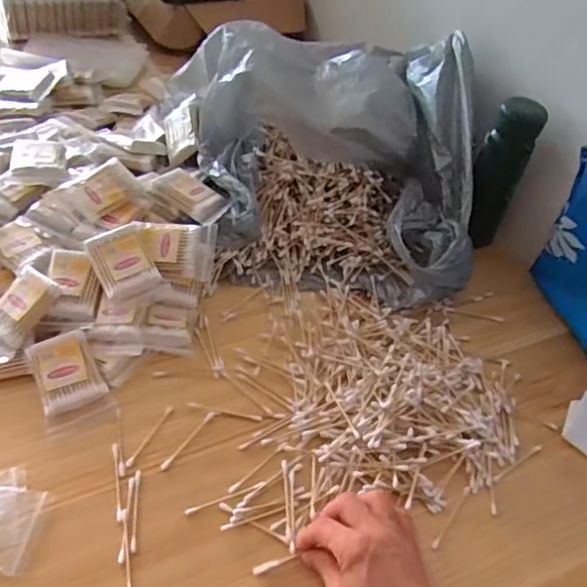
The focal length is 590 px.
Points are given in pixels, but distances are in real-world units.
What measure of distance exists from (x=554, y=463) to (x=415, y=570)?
0.184m

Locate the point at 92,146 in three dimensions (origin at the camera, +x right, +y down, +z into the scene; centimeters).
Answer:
(-23.9, -17.4, 69.6)

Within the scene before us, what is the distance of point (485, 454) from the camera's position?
53.3 cm

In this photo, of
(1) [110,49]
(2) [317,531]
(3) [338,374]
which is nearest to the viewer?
(2) [317,531]

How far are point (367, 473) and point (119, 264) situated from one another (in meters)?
0.305

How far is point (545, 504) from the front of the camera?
1.690ft

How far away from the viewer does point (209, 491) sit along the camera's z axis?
49.6 centimetres

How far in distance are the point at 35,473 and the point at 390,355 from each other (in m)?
0.340

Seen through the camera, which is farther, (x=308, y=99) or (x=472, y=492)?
(x=308, y=99)

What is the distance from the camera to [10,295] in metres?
0.558

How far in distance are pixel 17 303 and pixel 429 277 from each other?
41.1cm

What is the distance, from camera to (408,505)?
0.494 meters

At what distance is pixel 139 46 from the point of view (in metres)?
1.014

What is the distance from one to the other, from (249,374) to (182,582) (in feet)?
0.645

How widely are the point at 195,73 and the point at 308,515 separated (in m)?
0.544

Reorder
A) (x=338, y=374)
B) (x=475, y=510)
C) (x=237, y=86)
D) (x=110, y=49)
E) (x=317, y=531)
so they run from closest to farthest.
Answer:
1. (x=317, y=531)
2. (x=475, y=510)
3. (x=338, y=374)
4. (x=237, y=86)
5. (x=110, y=49)

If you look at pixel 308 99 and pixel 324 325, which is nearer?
pixel 324 325

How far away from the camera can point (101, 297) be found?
22.67 inches

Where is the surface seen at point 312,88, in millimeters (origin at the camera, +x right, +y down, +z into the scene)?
(23, -256, 731)

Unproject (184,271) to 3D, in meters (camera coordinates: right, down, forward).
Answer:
(-0.112, -0.022, 0.599)

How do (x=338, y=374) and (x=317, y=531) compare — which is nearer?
(x=317, y=531)

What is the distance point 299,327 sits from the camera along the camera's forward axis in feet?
2.036

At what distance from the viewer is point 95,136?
2.445 ft
